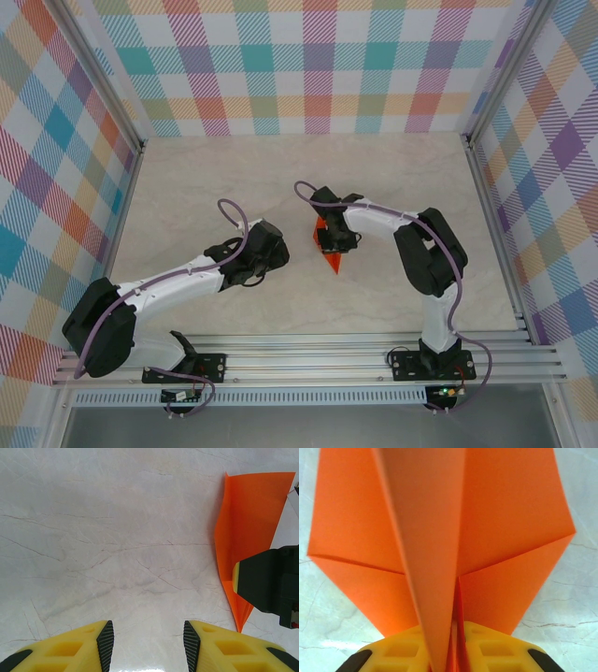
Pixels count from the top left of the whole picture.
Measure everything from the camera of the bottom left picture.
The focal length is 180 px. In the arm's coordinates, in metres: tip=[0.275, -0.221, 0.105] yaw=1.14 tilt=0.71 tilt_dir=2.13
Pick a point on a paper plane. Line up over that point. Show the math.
Paper plane: pixel (247, 527)
Spot straight below the gripper: (108, 608)
Offset right in the picture: about 0.161 m
Offset up in the picture: about 0.090 m
Picture right, in the arm's axes = (cos(yaw), sin(yaw)) = (cos(1.14), sin(1.14)) = (0.418, 0.909)
Picture up, in the arm's axes = (-sin(yaw), cos(yaw)) = (-0.909, 0.418)
Move = offset right * picture right + offset up * picture up = 0.161 * (0.418, 0.909) + 0.090 * (-0.909, 0.418) = (-0.015, 0.184) m
Goal = tip + move = (0.275, -0.221) + (-0.015, 0.184) = (0.260, -0.037) m
Length of the move = sqrt((-0.015)^2 + 0.184^2) = 0.185 m
Already lined up (within 0.02 m)? 0.185 >= 0.02, so no
